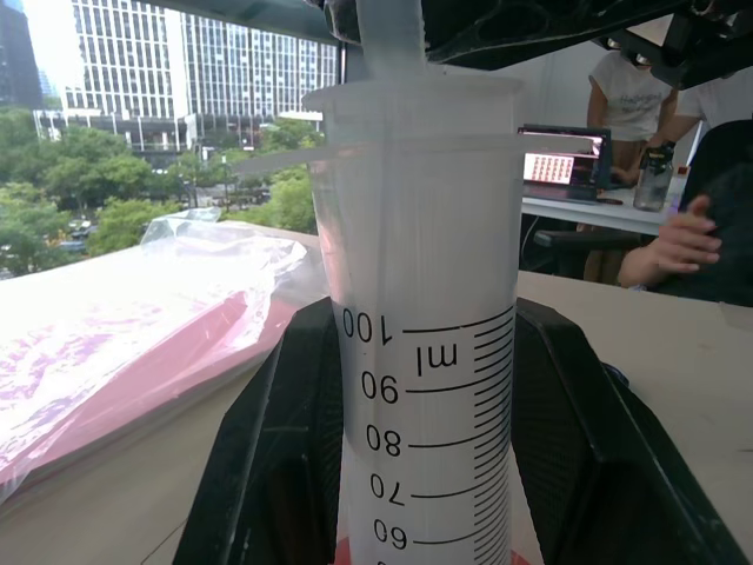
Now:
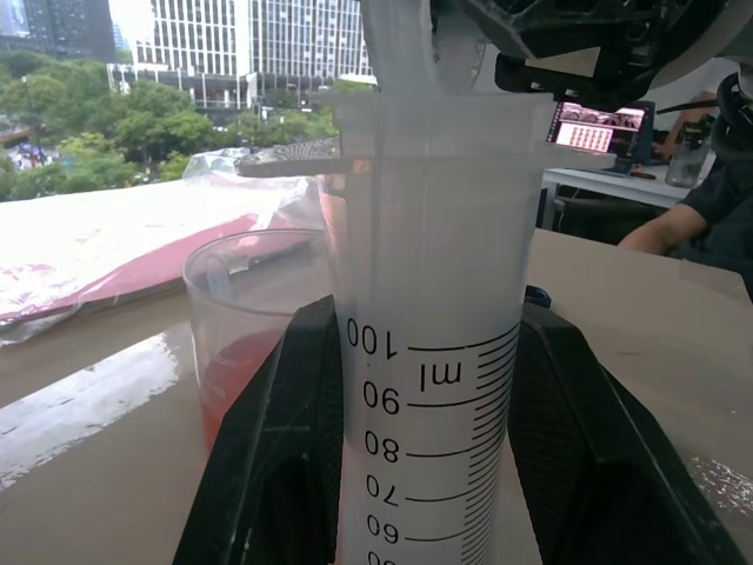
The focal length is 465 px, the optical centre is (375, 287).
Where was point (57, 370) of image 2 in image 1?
out of view
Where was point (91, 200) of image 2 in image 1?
[24, 285]
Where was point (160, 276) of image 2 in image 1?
[136, 401]
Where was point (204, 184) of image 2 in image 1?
[168, 252]
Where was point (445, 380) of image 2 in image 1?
moved
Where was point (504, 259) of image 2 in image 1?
moved
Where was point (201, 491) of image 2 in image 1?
on the gripper
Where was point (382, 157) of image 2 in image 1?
moved
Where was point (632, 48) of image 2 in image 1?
out of view
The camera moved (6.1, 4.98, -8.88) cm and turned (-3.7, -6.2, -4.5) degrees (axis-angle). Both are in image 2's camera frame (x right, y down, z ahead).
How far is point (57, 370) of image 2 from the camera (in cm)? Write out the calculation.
Match in image 1: out of view, so can't triangulate
Depth by eye ≈ 28.6 cm
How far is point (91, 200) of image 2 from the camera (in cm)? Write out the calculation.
Match in image 1: (24, 285)
Lens distortion: too large to triangulate
Depth by eye ≈ 54.5 cm
